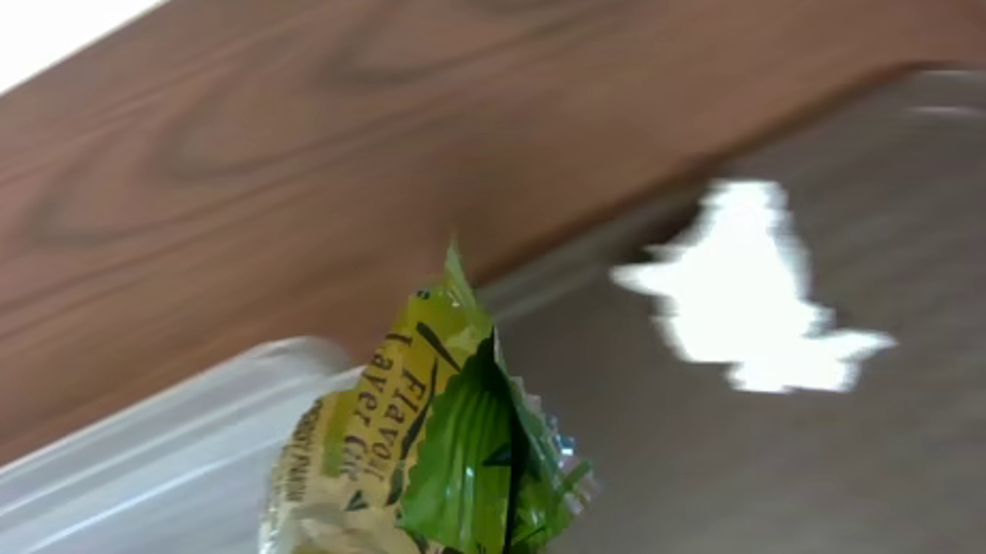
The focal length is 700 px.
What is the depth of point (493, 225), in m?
0.345
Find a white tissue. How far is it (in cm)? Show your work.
Pixel: (726, 279)
Edge pixels: (691, 226), (827, 391)
Size in pixels = √((827 − 691)² + (391 − 226)²) = 214 px
Actual size ≈ 9.4 cm
Depth = focal length × actual size ÷ size in pixels = 700 × 9.4 ÷ 214 = 30.7 cm
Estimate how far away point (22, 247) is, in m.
0.391
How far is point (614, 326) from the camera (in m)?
0.322
